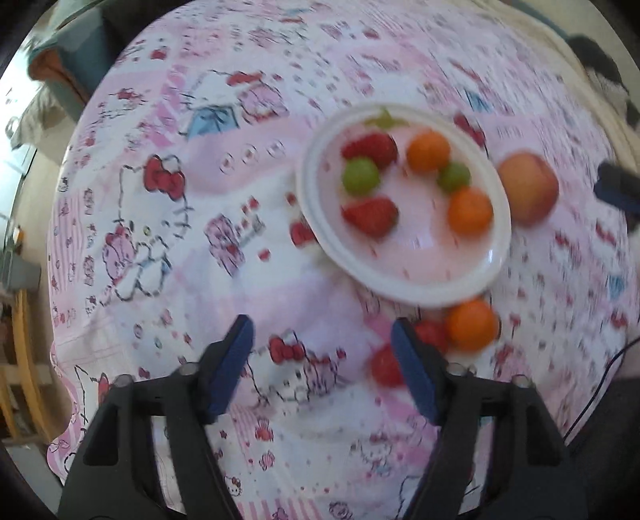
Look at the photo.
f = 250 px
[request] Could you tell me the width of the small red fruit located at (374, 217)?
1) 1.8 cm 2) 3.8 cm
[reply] 2
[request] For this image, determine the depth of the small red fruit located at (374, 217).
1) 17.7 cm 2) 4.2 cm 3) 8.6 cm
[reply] 1
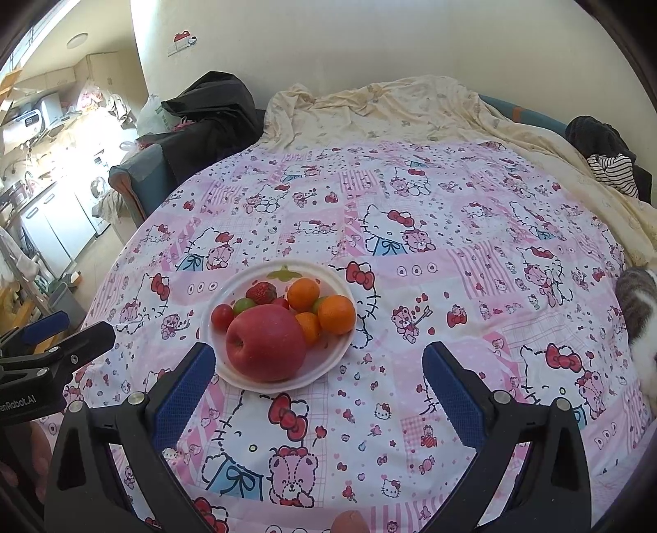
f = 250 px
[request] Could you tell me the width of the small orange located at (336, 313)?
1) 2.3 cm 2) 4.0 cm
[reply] 2
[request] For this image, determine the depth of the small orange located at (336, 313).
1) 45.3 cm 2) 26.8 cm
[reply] 2
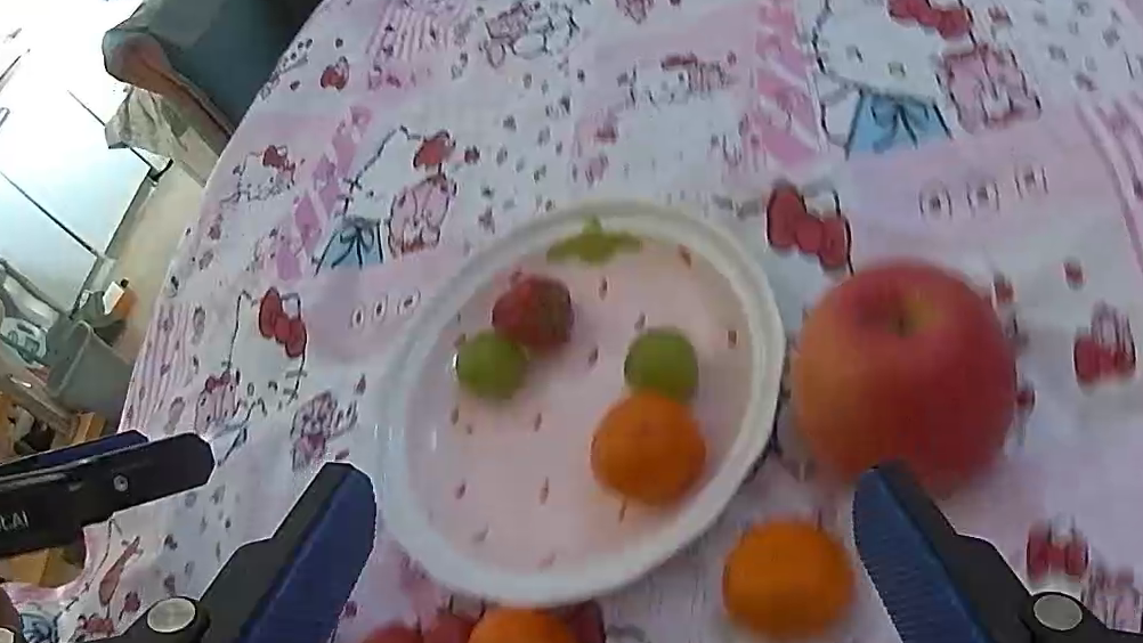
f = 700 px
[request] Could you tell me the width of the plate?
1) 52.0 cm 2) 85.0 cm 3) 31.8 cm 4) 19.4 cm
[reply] 4
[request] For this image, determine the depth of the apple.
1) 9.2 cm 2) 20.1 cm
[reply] 2
